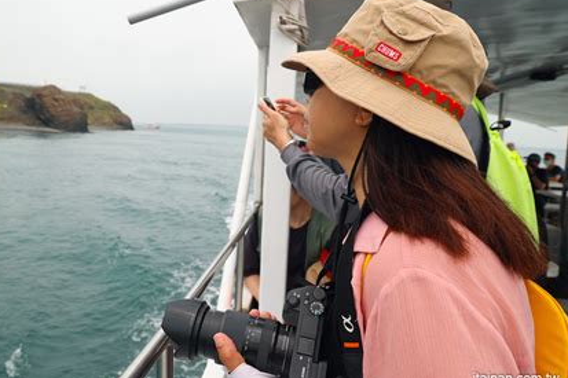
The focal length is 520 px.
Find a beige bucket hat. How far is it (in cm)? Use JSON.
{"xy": [405, 66], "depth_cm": 65.8}
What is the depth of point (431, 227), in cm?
59.3
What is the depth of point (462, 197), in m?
0.628
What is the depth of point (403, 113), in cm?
65.0
